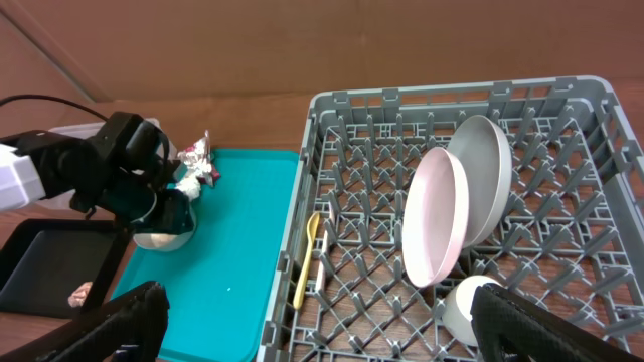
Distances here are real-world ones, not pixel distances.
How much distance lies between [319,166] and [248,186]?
15.8 centimetres

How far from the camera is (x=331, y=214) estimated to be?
0.55 metres

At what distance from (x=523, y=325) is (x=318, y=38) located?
0.69 metres

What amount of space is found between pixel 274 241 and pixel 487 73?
1.784 ft

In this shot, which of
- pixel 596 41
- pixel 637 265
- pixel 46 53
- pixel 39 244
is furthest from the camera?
pixel 46 53

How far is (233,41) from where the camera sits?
28.43 inches

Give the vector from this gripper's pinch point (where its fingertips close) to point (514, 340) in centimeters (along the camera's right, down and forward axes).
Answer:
(4.6, 0.3, -1.9)

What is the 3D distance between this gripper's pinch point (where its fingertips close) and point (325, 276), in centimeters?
44.4

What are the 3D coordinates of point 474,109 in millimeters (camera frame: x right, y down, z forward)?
(287, -130, 601)

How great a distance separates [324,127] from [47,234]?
0.66 m

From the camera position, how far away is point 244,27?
0.69 meters

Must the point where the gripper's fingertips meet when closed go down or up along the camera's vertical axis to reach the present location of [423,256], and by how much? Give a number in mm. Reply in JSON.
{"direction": "down", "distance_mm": 73}

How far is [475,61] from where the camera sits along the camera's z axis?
649 mm

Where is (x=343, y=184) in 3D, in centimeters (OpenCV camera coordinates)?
(4.4, 0.9, 59.4)

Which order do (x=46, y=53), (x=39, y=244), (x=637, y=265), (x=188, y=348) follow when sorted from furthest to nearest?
(x=46, y=53) → (x=39, y=244) → (x=188, y=348) → (x=637, y=265)

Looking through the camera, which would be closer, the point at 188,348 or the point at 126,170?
the point at 126,170

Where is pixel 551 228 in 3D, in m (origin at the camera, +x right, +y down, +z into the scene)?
(0.348, 0.074, 0.484)

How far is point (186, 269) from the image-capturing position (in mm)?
598

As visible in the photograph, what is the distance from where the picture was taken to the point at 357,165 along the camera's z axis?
0.64 meters

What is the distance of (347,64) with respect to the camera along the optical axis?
71.4 cm

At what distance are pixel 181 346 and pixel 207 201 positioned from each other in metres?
0.27

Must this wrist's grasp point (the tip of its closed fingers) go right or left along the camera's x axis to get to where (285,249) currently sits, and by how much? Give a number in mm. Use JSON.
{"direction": "left", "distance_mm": 49}

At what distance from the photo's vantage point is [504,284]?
0.46 m

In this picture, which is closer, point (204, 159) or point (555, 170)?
point (555, 170)

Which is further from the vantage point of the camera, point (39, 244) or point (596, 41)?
point (39, 244)

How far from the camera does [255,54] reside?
740 mm

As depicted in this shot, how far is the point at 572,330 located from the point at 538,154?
1.944 ft
